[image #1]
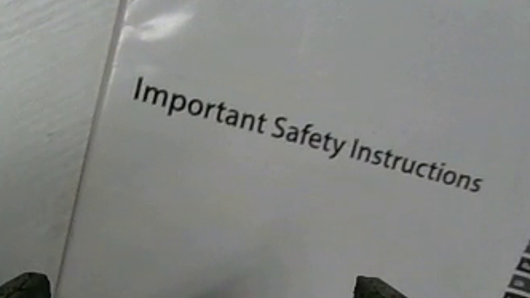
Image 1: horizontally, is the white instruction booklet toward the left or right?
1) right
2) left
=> 1
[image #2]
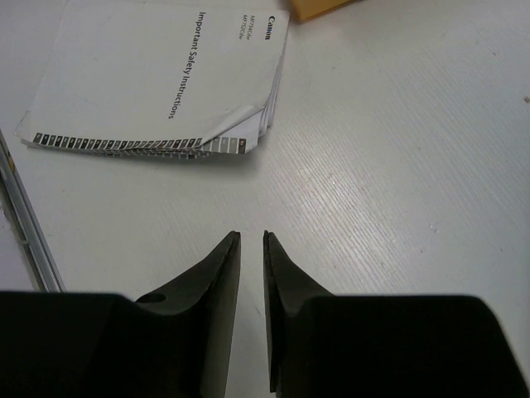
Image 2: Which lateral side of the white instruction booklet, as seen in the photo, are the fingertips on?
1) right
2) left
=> 1
